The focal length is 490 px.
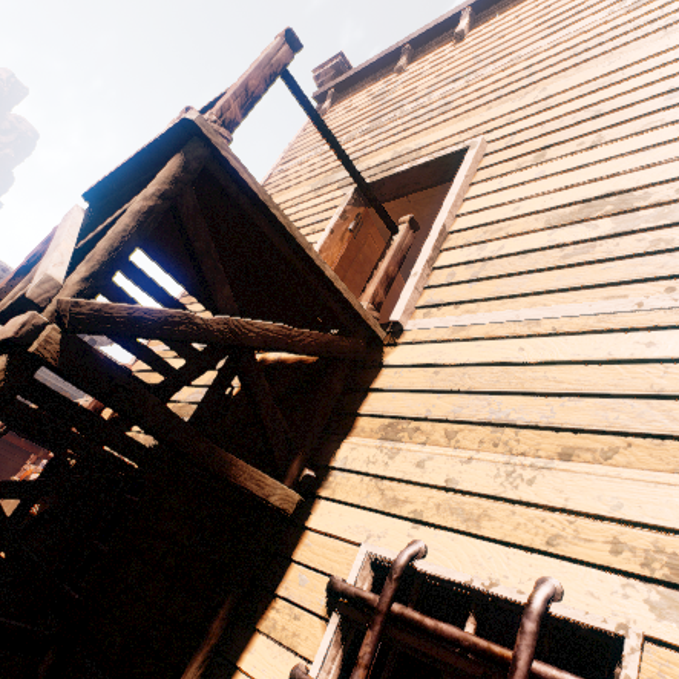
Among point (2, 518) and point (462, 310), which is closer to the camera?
point (462, 310)

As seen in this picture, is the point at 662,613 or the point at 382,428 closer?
the point at 662,613

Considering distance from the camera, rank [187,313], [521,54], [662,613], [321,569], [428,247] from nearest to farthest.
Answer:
[662,613] → [187,313] → [321,569] → [428,247] → [521,54]

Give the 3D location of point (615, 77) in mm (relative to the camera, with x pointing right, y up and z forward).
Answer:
(2371, 2233, 4307)

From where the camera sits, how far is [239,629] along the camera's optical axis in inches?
115

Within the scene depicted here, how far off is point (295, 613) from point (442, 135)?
5046 millimetres

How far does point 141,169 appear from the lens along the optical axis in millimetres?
3243

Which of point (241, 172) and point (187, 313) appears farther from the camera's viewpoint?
point (241, 172)

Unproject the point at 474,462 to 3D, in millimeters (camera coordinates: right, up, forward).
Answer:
(750, -686, 2673)

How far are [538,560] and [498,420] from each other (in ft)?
2.62

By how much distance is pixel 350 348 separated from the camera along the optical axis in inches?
137

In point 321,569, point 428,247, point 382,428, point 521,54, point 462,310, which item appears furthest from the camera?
point 521,54

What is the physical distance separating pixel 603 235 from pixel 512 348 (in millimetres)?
973

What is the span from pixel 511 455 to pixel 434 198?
599 centimetres

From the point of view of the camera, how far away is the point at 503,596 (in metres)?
2.13

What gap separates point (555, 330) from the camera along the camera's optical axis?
9.61 feet

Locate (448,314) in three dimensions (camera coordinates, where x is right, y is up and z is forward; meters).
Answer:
(0.81, 0.17, 3.63)

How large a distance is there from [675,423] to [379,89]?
7613mm

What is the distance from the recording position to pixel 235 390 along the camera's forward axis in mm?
4842

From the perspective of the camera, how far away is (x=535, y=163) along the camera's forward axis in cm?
418

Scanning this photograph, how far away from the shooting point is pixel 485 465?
2.62 meters

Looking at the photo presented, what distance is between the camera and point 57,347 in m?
2.14

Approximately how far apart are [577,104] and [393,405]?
3.20 m
